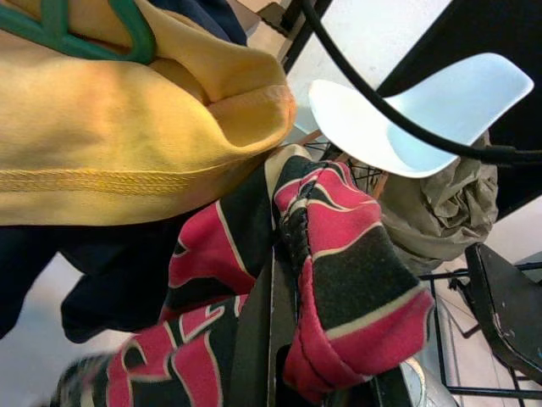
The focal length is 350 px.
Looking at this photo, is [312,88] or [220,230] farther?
[312,88]

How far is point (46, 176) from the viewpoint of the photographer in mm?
114

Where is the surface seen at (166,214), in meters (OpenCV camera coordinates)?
(-0.039, 0.005, 0.126)

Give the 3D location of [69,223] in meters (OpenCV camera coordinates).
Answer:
(-0.074, 0.008, 0.124)

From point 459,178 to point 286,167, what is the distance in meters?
1.11

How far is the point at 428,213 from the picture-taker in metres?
1.17

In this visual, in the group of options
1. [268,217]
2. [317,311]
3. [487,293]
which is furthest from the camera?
[487,293]

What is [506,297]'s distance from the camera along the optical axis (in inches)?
37.89

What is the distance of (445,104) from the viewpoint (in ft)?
3.34

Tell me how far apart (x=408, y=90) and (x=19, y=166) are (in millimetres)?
1236

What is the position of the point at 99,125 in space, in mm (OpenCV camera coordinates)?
(-57, -26, 114)

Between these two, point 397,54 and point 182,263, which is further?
point 397,54

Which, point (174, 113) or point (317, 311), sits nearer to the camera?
point (317, 311)

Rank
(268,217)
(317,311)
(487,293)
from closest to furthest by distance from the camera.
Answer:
(317,311)
(268,217)
(487,293)

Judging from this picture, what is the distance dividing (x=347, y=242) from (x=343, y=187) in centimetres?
2.4

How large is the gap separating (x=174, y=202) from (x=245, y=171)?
0.090 ft

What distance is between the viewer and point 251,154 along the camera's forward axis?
0.12m

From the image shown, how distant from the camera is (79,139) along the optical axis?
11.3 cm

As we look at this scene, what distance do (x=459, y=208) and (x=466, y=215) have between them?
0.103 ft

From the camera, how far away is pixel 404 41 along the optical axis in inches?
46.17

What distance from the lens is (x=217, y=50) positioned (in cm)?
12.1

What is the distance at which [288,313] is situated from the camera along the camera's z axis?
0.07 m
